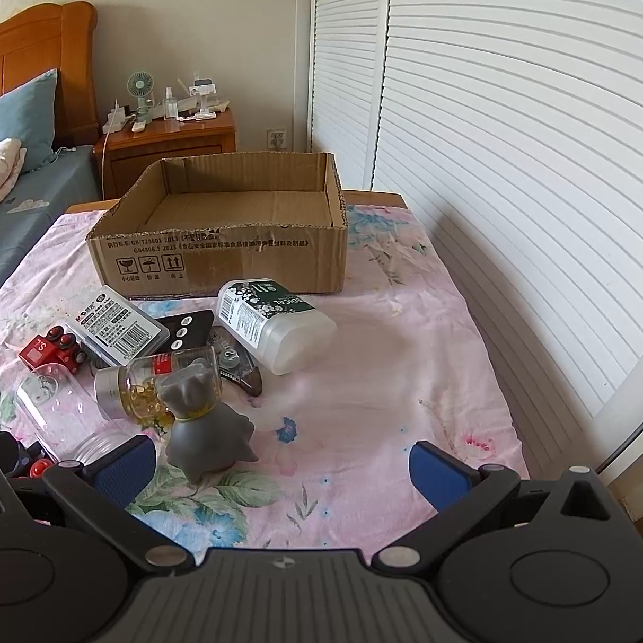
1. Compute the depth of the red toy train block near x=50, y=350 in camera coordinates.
Around 12.0 in.
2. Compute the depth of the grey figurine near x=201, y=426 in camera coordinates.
Around 9.3 in.
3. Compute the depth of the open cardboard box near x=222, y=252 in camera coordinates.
Around 13.9 in.
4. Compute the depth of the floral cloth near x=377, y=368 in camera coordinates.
Around 12.7 in.
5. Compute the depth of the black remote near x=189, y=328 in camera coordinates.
Around 12.9 in.
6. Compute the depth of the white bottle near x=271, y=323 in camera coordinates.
Around 11.3 in.
